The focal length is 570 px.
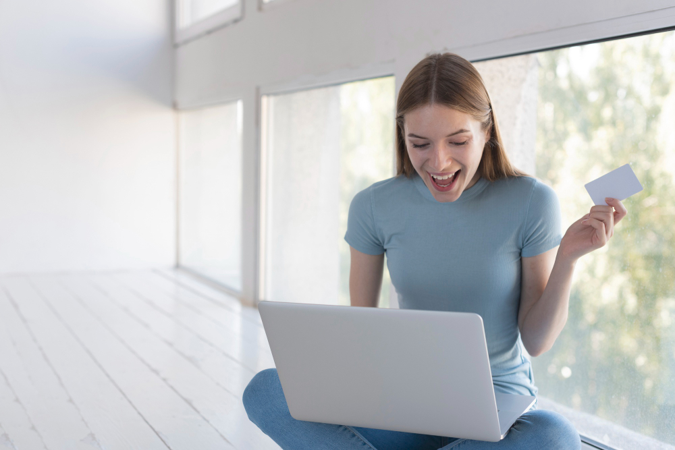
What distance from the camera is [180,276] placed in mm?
4535

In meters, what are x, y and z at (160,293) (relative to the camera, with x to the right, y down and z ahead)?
(-1.19, 0.46, 3.87)

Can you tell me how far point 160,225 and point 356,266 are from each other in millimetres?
3852

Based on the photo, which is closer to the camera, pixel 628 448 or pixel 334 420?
pixel 334 420

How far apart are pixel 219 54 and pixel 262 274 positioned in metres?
1.58

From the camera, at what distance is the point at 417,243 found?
1286 mm

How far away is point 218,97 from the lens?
399cm

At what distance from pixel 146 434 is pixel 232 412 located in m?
0.30

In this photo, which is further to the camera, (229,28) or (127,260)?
(127,260)

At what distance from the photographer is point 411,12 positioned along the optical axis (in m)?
2.29

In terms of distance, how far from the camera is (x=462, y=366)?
826 mm

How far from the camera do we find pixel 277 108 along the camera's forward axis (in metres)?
3.41

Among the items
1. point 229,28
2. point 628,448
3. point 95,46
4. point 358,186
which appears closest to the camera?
point 628,448

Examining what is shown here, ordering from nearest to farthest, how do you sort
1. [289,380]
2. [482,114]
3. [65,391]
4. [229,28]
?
[289,380] < [482,114] < [65,391] < [229,28]

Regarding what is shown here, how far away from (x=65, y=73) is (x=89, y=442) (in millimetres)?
3585

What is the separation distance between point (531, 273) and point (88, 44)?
14.3 feet

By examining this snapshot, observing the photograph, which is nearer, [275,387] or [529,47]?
[275,387]

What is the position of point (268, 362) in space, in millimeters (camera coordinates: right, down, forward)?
(-301, 605, 2520)

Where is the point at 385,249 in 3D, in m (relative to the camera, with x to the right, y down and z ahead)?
(0.12, 0.06, 1.39)

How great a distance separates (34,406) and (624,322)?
196 cm

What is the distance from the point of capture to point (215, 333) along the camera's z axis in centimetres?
294

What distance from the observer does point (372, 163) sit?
2723mm

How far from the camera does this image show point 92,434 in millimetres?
1785
